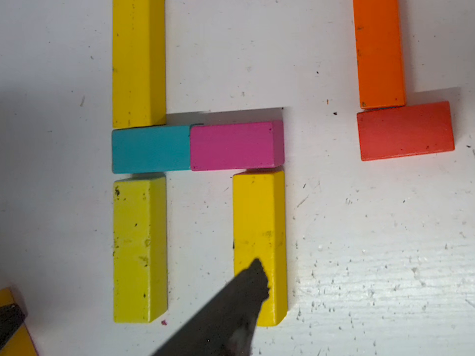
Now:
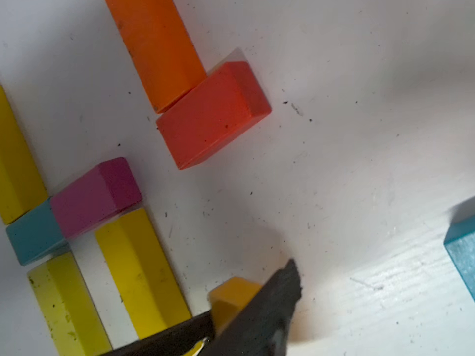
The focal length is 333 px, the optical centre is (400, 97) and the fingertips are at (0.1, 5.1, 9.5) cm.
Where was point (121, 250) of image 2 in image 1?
[259, 203]
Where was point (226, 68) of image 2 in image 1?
[444, 104]
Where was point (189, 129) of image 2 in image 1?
[388, 134]
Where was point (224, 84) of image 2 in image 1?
[438, 115]
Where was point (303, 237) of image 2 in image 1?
[436, 253]
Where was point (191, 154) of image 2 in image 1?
[380, 153]
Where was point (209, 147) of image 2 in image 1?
[400, 155]
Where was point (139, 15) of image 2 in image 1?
[382, 29]
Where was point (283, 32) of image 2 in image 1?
out of view
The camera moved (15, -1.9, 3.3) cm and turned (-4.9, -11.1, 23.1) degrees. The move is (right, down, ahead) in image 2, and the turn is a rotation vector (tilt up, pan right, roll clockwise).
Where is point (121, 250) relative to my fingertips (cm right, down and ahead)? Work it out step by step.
Match in image 1: (259, 203)
Lens distortion: small
Corrected for the turn = (259, 203) rotated by (4.9, 11.1, -23.1) degrees = (374, 200)
Shift in x = 374 − 121 = 253 px
Pixels from centre = 374 − 400 = -26 px
Depth = (focal length × move right − pixels from centre × move ahead) / shift = (333 × 15 − (-26) × 3.3) / 253 = (4995 − (-85.8)) / 253 = 5080.8 / 253 = 20.1 cm
Right of the camera ≈ -16.9 cm
Down from the camera ≈ 8.7 cm
From the fingertips = (right, down, depth) − fingertips = (-16.9, 8.7, 20.1) − (0.1, 5.1, 9.5) = (-17.0, 3.6, 10.6) cm
Would the fingertips close on that exact spot? no
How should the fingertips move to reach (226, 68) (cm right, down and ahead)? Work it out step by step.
Match in image 1: (444, 104)
Lens distortion: small
Corrected for the turn = (444, 104) rotated by (4.9, 11.1, -23.1) degrees = (504, 44)
Shift in x = 504 − 226 = 278 px
Pixels from centre = 504 − 400 = 104 px
Depth = (focal length × move right − pixels from centre × move ahead) / shift = (333 × 15 − 104 × 3.3) / 278 = (4995 − 343.2) / 278 = 4651.8 / 278 = 16.7 cm
Right of the camera ≈ -8.7 cm
Down from the camera ≈ -1.3 cm
From the fingertips = (right, down, depth) − fingertips = (-8.7, -1.3, 16.7) − (0.1, 5.1, 9.5) = (-8.8, -6.4, 7.2) cm
Would the fingertips close on that exact spot? no
